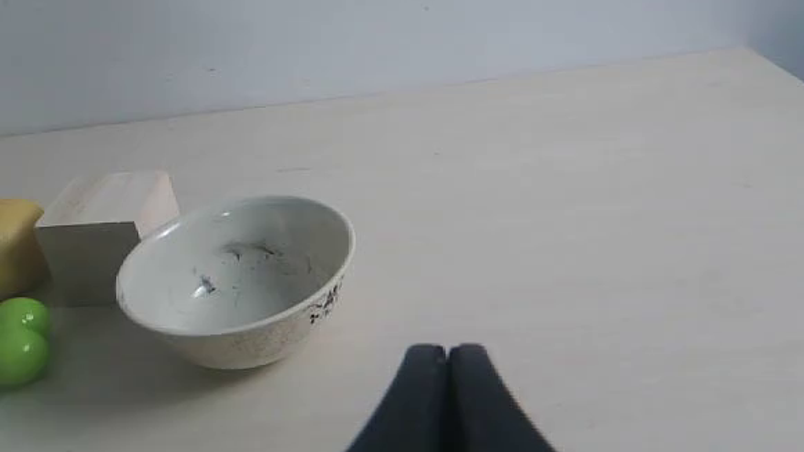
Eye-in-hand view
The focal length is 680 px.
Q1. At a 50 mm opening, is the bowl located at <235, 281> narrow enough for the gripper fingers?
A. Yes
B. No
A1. B. No

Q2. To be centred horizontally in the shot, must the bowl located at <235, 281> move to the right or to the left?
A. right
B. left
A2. A. right

